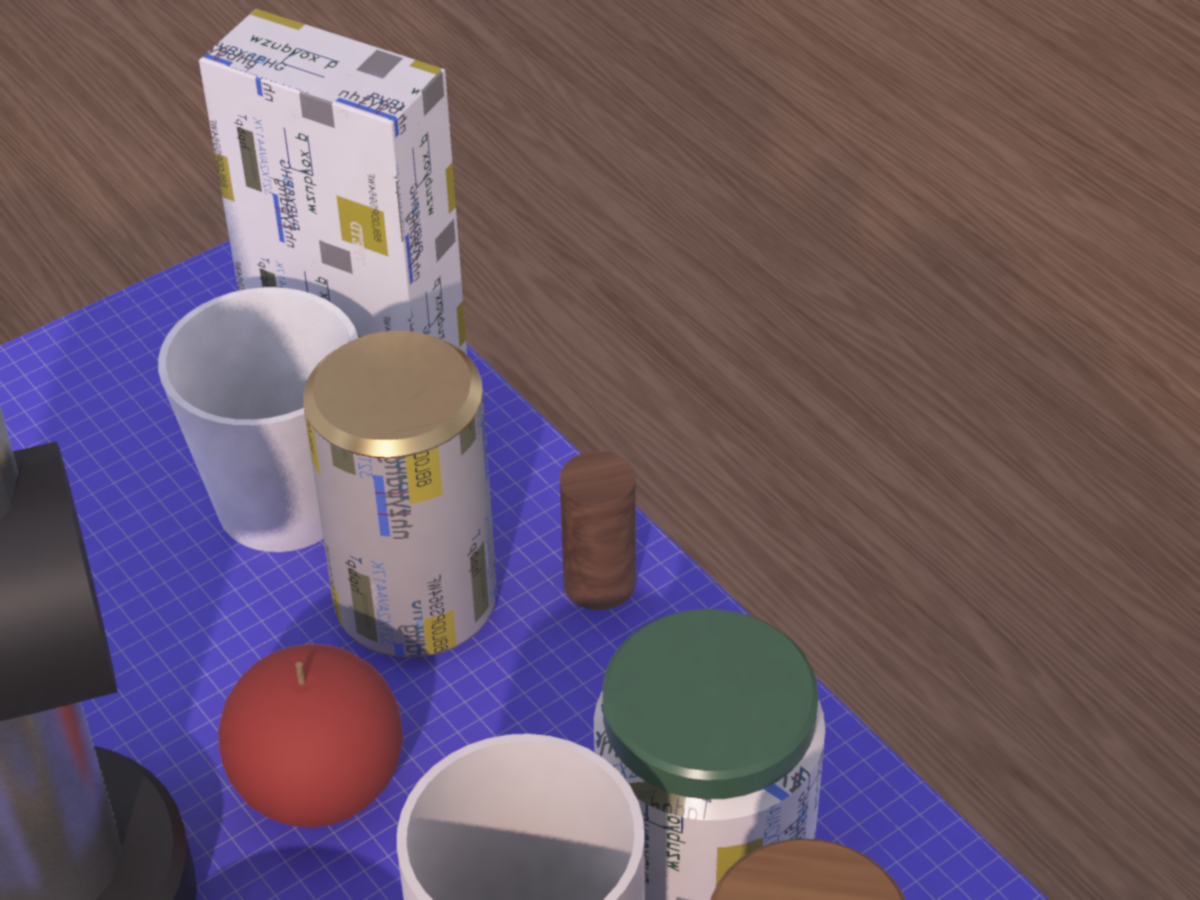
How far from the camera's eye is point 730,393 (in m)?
1.941

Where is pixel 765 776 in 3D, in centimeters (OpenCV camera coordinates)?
(5.4, 10.7, 74.5)

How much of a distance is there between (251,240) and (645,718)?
0.306 meters

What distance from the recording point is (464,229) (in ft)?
6.880

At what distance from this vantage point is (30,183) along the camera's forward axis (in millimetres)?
2153

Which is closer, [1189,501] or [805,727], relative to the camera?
[805,727]

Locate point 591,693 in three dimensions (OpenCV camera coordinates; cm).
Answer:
(-0.3, 9.5, 88.8)

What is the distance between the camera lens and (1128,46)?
2280 mm

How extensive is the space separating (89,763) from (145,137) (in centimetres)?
152.5

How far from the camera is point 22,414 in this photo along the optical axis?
1.001m

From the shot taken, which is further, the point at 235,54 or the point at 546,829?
the point at 235,54

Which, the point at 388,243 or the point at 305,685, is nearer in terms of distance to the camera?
the point at 305,685

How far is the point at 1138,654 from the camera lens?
5.695 feet

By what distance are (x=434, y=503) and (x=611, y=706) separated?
12.2 centimetres

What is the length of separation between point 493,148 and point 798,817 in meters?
1.477

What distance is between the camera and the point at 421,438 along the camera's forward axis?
2.681 feet

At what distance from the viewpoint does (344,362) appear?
0.844 m

